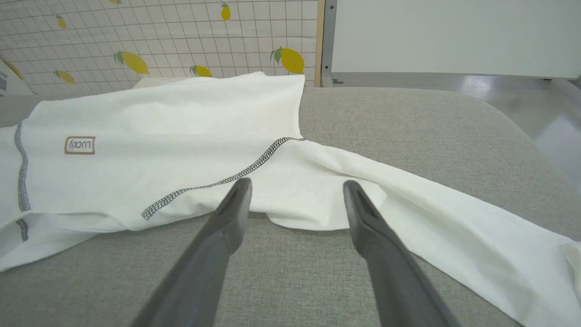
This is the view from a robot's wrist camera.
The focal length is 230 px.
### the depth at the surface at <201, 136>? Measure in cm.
24.5 centimeters

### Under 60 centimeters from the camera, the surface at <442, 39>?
no

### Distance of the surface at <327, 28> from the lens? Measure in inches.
32.6 inches

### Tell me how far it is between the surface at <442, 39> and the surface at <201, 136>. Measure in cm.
103.0 centimeters

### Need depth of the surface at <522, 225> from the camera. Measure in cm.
19.7 centimeters

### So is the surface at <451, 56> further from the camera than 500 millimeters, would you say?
yes

